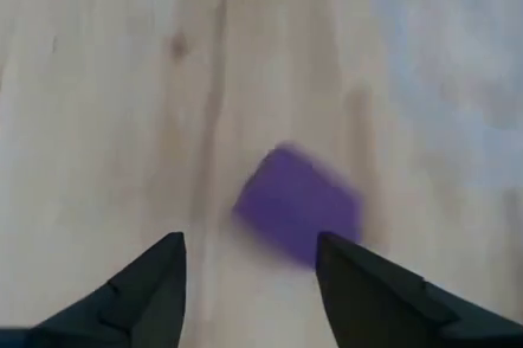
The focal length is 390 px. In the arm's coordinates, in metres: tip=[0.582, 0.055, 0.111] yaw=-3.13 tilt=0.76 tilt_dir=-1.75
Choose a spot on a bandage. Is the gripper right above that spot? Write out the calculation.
Bandage: pixel (298, 206)
Spot straight below the gripper: (202, 298)
Offset right in the picture ~ 0.043 m
Offset up in the picture ~ 0.042 m
Picture right, in the arm's axes = (cos(yaw), sin(yaw)) = (cos(-3.13), sin(-3.13)) = (-1.000, -0.012)
Picture up, in the arm's axes = (-sin(yaw), cos(yaw)) = (0.012, -1.000)
Move = offset right * picture right + offset up * picture up = 0.043 * (-1.000, -0.012) + 0.042 * (0.012, -1.000) = (-0.042, -0.043) m
Goal = tip + move = (0.582, 0.055) + (-0.042, -0.043) = (0.540, 0.012) m
Distance to move = sqrt((-0.042)**2 + (-0.043)**2) = 0.060 m
Lined up (within 0.02 m)? 0.060 >= 0.02, so no
